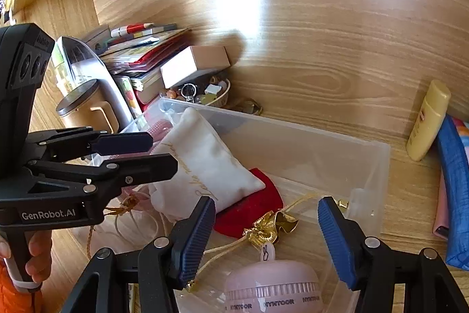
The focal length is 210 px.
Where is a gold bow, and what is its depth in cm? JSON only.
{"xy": [263, 229], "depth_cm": 16.3}
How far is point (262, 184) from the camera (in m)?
0.182
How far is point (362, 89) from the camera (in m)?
0.246
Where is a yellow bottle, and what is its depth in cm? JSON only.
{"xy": [427, 121], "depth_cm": 18.6}
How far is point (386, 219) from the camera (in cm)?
17.9
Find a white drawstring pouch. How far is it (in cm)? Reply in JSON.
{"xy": [204, 161], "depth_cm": 17.9}
